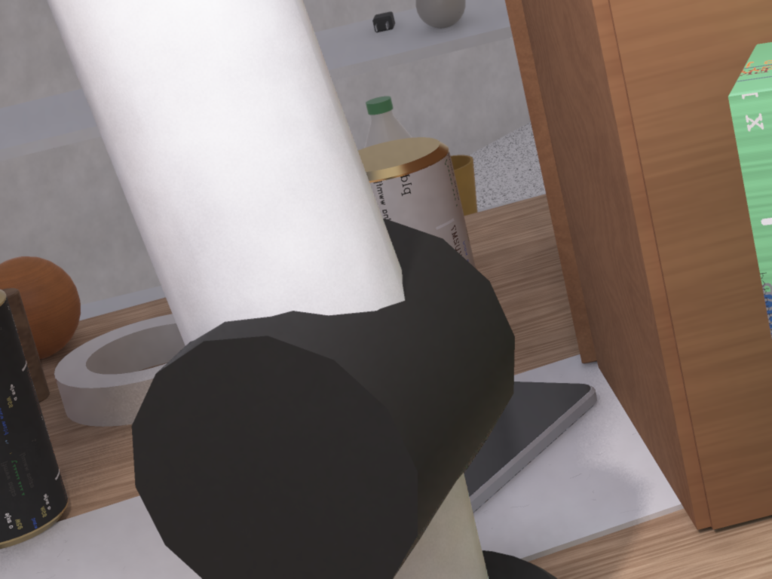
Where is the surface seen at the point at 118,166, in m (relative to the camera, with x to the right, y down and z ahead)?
(-0.092, -0.042, 0.689)

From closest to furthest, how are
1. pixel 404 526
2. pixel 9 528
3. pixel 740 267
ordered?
pixel 404 526, pixel 740 267, pixel 9 528

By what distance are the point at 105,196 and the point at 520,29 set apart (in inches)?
125.02

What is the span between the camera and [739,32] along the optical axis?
0.786 metres

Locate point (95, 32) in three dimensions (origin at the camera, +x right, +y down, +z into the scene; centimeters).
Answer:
(-9.5, -8.4, 66.0)

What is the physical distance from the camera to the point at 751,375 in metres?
0.829

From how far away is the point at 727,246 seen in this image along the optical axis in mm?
811

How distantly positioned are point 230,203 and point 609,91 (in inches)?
7.67

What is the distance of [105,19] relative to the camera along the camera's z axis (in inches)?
25.77

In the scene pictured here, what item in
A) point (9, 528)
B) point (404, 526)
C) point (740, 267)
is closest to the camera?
point (404, 526)

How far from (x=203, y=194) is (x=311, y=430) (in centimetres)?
8.6

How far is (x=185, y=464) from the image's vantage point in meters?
0.688

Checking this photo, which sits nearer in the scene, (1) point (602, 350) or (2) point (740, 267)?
(2) point (740, 267)

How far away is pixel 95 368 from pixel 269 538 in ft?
1.736

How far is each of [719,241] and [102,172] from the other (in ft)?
11.069

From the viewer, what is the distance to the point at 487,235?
1.323 m

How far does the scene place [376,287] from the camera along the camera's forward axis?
2.270 feet

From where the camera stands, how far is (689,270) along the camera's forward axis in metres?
0.813

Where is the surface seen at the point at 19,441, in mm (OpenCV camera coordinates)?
(-181, 75, 993)

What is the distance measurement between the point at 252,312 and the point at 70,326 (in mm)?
616

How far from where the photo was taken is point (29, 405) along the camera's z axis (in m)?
1.000

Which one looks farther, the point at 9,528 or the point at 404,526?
the point at 9,528

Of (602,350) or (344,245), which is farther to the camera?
(602,350)
